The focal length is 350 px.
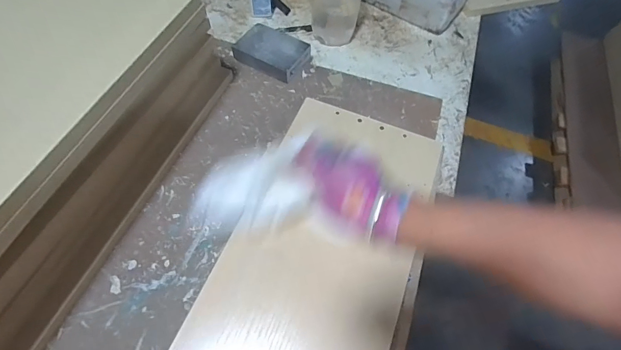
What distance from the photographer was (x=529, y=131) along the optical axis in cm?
177.9

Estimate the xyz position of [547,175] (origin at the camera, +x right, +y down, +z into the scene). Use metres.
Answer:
(1.080, 0.003, 1.590)

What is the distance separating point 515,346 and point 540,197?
637 mm

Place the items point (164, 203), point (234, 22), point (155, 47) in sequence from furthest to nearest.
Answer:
point (234, 22)
point (164, 203)
point (155, 47)

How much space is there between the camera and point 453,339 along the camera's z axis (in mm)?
1164

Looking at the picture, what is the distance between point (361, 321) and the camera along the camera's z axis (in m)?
0.350

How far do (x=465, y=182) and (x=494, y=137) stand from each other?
342 mm

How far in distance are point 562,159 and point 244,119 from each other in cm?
164.6

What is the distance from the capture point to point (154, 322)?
35.8 centimetres

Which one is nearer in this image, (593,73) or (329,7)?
(329,7)

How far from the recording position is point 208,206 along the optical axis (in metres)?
0.358

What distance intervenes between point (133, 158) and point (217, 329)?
0.217 m

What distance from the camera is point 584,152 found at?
157.2 centimetres

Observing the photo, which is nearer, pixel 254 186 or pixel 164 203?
pixel 254 186

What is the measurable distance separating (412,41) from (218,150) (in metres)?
0.388

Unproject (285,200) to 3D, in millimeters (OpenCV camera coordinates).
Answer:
(-26, 27, 370)

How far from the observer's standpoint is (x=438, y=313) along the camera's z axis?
1196 millimetres

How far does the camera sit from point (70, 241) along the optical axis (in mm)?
357

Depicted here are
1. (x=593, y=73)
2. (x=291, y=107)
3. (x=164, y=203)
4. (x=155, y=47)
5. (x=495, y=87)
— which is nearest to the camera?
(x=155, y=47)

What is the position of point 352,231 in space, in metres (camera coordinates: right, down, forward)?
(0.043, 0.058, 0.358)

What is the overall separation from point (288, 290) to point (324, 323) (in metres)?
0.048

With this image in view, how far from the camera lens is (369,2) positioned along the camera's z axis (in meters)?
0.648

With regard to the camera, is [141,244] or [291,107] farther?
[291,107]
